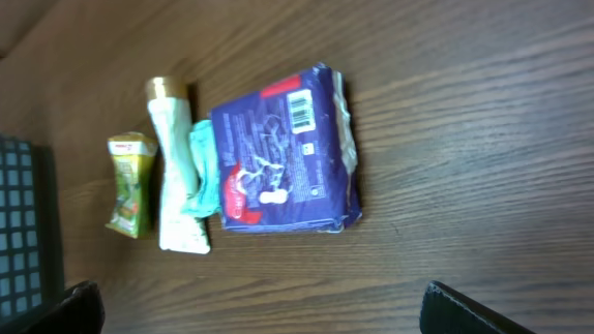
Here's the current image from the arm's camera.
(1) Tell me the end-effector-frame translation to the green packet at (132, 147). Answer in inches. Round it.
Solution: In the end effector's own frame, reaching the green packet at (132, 147) takes a move of 6 in to the left, 3 in down and 13 in forward.
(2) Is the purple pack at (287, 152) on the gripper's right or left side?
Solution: The purple pack at (287, 152) lies to the gripper's right.
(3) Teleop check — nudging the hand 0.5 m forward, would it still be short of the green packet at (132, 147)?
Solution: No
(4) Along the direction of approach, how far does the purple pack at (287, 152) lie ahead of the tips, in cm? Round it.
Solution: The gripper's remaining advance to be level with the purple pack at (287, 152) is 19 cm.
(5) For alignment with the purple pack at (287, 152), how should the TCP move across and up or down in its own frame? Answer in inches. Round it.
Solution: To line the gripper up with the purple pack at (287, 152) in its own frame, it should move 1 in to the right and 1 in down.
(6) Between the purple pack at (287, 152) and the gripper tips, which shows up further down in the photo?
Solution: In the photo, the gripper tips appear further down.
